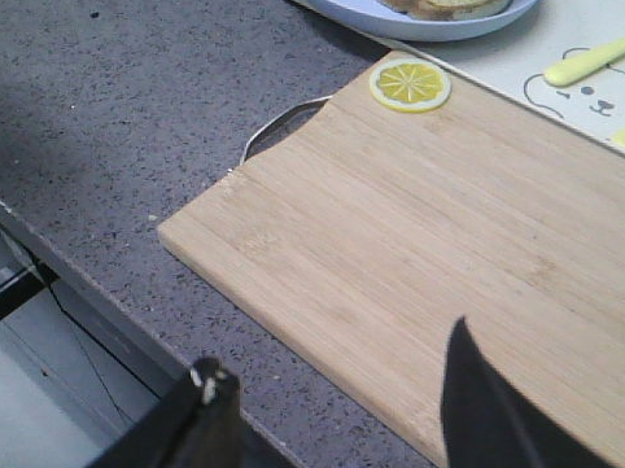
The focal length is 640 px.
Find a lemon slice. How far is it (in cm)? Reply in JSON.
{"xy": [410, 84], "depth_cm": 45.4}
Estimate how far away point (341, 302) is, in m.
0.342
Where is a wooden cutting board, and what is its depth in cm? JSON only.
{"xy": [381, 226], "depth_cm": 37.6}
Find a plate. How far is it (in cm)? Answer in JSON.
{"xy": [367, 16], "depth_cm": 47.0}
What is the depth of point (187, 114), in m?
0.460
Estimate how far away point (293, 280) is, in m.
0.350
